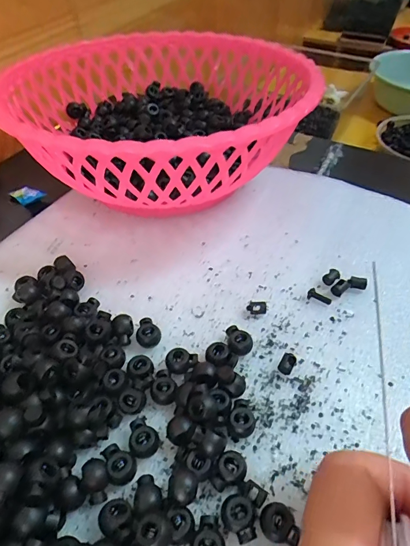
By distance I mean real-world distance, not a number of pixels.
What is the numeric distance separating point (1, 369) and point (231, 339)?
0.500ft

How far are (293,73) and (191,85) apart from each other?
13.1 cm

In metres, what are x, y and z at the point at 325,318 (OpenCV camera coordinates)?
(0.093, 0.035, 0.304)

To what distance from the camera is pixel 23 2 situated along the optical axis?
0.55 m

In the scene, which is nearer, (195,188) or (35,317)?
(35,317)

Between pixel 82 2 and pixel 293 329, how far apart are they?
1.749 ft

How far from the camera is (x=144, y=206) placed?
349 mm

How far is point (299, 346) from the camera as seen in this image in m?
0.29

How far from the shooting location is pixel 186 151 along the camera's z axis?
27.9 cm

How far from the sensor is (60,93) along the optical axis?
1.484ft

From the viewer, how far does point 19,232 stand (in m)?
0.37

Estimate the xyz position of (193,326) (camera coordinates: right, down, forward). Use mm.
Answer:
(-9, 41, 301)

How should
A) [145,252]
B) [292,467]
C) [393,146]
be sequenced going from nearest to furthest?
[292,467] < [145,252] < [393,146]

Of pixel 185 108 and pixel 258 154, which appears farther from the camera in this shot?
pixel 185 108

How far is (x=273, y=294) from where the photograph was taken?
32.1 cm

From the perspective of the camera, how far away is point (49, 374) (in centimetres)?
24.7

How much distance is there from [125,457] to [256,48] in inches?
17.40

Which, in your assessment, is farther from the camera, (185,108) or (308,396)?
(185,108)

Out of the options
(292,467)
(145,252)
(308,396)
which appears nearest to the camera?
(292,467)

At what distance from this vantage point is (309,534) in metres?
0.11

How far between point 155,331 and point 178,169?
4.77 inches

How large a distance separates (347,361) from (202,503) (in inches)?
5.30

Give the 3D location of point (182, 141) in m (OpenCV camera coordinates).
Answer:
(-0.015, -0.091, 0.273)
